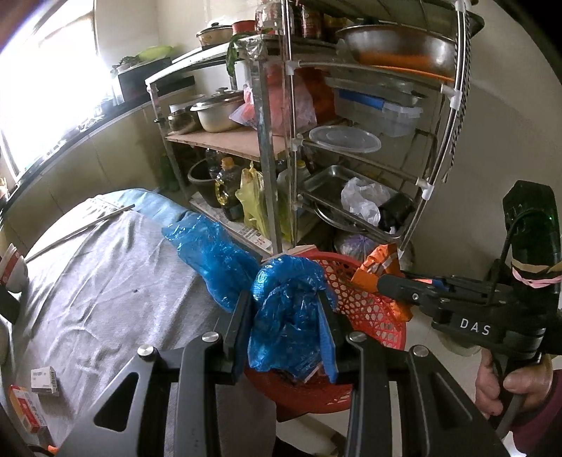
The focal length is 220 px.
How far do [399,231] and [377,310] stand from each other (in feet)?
0.742

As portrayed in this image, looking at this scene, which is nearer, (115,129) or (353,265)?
(353,265)

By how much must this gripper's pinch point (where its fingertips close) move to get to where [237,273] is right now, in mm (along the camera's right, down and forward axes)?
(-28, -14, 7)

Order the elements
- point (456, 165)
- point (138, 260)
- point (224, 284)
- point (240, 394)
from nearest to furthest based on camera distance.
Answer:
point (224, 284)
point (240, 394)
point (138, 260)
point (456, 165)

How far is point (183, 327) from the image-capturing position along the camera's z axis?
0.213 meters

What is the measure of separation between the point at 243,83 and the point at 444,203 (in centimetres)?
114.1

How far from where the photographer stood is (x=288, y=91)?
37.1 cm

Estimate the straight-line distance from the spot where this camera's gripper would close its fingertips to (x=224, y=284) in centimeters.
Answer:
3.7

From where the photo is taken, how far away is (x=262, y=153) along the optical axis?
0.487 meters

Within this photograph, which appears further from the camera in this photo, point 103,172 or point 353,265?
point 103,172

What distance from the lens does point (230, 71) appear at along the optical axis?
0.344 metres

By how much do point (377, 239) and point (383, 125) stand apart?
31.5cm

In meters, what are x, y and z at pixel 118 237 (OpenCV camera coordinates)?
(-0.312, -0.007, 0.329)

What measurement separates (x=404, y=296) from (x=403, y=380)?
0.096m

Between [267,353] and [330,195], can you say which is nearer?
[267,353]

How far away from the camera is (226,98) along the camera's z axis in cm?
59.7

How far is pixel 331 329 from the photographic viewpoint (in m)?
0.085

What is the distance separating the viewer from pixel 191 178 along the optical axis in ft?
2.894

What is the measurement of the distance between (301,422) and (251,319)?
29.16 inches

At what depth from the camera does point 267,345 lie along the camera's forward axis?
0.349ft

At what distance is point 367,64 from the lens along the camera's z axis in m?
0.287

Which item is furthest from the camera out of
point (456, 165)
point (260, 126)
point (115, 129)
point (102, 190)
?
point (102, 190)

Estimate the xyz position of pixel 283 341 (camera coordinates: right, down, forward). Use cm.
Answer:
(0.1, 5.3, 10.7)

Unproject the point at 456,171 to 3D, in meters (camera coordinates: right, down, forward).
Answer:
(0.668, -0.265, 0.585)

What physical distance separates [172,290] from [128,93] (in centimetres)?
164.4

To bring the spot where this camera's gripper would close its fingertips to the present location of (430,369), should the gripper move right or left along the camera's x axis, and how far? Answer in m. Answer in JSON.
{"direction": "right", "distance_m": 0.054}

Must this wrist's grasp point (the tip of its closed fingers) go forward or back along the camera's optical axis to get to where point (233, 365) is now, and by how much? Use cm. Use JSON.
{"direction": "back", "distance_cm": 6.2}
